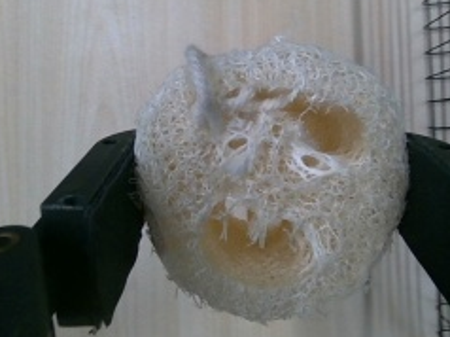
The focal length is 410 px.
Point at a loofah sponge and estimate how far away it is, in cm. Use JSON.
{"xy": [273, 169], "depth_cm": 7.2}
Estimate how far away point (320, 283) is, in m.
0.074
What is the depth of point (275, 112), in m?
0.071
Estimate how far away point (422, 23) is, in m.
0.218
